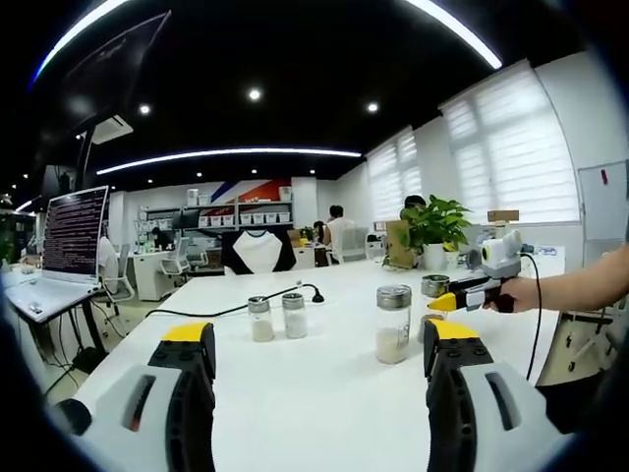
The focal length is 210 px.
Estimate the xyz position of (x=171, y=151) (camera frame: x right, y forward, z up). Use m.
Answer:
(-3.064, 3.159, 1.657)

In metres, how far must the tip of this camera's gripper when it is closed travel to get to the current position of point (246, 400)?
0.204

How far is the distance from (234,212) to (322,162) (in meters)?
2.592

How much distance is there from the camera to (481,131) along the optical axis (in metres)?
1.707

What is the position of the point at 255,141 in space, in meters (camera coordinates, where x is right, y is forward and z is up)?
(-1.303, 3.622, 1.801)

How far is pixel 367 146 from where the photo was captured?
417.5 cm

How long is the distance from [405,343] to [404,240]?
0.700 meters

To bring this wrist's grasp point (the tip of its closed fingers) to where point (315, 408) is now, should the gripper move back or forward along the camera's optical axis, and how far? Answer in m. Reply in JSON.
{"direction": "forward", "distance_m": 0.059}

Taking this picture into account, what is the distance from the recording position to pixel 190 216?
315.2cm

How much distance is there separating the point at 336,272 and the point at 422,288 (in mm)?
754

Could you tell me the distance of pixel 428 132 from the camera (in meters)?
2.547

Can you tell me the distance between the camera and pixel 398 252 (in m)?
1.009

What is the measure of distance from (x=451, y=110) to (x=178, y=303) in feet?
10.921

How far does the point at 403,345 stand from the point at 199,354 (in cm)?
29.1

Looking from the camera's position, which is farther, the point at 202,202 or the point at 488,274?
the point at 202,202

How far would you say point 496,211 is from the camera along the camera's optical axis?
1248 mm

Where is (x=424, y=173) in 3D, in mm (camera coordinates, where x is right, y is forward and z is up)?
(1572, 2803, 913)

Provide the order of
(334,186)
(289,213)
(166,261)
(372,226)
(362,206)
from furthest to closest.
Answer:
1. (334,186)
2. (289,213)
3. (362,206)
4. (372,226)
5. (166,261)

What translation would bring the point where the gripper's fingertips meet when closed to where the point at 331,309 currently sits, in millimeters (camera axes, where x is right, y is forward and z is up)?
(30, 417, -158)

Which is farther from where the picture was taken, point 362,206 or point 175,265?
point 362,206

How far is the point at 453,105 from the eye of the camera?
6.525 ft

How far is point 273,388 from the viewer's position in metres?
0.221

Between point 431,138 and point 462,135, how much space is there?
0.572m

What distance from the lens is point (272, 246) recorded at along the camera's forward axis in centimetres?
128.4

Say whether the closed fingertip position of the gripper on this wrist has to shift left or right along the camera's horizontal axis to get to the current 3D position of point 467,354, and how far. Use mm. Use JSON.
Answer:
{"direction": "right", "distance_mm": 64}

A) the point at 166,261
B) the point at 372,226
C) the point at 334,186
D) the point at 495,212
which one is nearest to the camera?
the point at 495,212

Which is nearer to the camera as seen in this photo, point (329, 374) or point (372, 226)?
point (329, 374)
